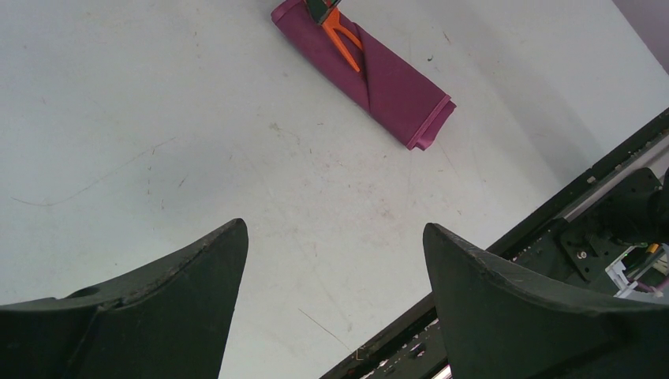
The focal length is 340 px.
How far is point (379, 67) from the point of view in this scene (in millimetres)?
430

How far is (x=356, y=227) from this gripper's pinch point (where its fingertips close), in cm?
25.6

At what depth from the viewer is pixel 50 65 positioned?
375 mm

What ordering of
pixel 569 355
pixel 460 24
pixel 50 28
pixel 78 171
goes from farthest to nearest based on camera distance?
pixel 460 24 > pixel 50 28 > pixel 78 171 > pixel 569 355

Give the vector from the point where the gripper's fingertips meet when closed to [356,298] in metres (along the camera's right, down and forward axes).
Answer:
(0.024, 0.105, 0.236)

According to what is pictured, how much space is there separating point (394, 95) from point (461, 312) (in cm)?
35.8

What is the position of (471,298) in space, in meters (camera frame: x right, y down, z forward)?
(0.039, 0.031, 0.096)

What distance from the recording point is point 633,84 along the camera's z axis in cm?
53.1

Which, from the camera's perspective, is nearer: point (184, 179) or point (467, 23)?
point (184, 179)

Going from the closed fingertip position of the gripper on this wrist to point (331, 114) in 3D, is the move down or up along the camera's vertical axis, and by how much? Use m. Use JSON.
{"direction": "up", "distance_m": 0.113}

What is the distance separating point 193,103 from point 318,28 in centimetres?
17.6

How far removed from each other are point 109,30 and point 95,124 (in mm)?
118

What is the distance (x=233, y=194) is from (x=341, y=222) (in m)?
0.127

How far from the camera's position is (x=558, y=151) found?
1.573 ft

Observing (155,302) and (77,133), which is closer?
(155,302)

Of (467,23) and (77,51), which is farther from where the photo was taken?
(467,23)

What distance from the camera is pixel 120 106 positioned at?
38.0 centimetres

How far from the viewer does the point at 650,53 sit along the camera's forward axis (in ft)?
1.806

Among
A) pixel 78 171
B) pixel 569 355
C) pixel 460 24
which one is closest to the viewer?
pixel 569 355

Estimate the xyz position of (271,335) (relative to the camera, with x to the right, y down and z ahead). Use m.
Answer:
(-0.069, 0.154, 0.361)

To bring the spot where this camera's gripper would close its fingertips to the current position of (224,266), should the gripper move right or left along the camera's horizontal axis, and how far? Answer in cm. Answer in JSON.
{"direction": "left", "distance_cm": 3.9}

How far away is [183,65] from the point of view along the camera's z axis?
40.3 cm

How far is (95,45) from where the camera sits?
388 millimetres

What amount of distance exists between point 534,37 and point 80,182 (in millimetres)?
636

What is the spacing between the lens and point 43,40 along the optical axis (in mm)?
379

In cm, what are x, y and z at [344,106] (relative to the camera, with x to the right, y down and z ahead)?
(1.0, -10.6, 43.1)

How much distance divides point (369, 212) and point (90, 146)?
320 mm
